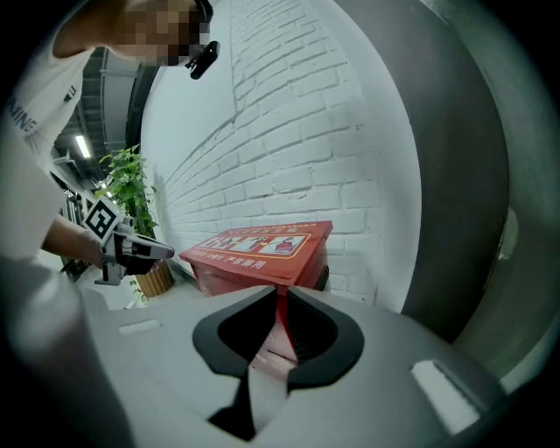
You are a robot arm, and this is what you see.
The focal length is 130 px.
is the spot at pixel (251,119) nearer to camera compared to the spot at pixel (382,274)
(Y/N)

N

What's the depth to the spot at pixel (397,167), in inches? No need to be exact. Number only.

8

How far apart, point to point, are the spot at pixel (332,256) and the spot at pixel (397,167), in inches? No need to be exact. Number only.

10

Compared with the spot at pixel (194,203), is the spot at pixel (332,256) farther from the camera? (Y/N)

N

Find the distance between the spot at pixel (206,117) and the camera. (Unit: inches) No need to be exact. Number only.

18

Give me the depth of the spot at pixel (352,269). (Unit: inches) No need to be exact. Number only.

13

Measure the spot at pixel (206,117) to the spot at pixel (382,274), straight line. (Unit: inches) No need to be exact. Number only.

34

